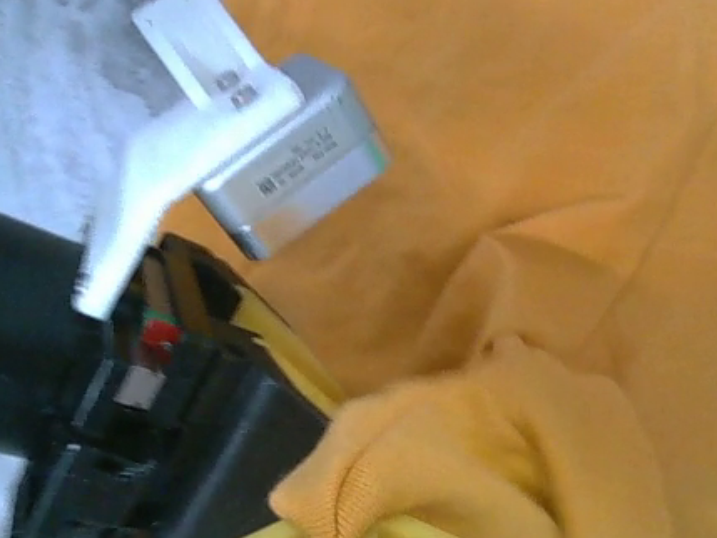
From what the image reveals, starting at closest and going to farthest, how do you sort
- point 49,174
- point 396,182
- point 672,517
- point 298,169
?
point 298,169
point 672,517
point 396,182
point 49,174

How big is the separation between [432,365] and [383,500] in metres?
0.153

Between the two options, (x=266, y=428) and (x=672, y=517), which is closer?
(x=266, y=428)

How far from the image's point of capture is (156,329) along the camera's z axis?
141mm

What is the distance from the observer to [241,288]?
0.659 feet

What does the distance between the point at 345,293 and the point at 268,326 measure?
70 millimetres

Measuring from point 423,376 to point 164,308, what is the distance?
0.115 metres

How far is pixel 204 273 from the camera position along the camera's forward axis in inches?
7.44

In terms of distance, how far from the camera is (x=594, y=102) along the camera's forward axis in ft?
0.837

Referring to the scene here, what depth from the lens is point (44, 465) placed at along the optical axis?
5.62 inches

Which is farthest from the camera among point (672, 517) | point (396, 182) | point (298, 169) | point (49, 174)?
point (49, 174)

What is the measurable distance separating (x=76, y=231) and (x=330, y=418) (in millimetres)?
220

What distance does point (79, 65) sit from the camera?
367 millimetres

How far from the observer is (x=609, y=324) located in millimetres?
232

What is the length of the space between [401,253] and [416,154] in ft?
0.140

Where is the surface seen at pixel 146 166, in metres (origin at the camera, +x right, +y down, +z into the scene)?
(-0.047, -0.023, 0.144)

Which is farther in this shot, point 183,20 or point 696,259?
point 696,259

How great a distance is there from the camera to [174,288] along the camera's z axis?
0.530ft

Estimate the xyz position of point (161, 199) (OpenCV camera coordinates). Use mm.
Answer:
(-42, -15, 136)

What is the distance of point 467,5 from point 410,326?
5.62 inches

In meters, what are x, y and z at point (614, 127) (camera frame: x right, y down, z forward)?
(0.096, -0.053, 0.250)

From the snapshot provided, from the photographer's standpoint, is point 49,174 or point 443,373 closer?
point 443,373

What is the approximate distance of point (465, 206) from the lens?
0.256 m
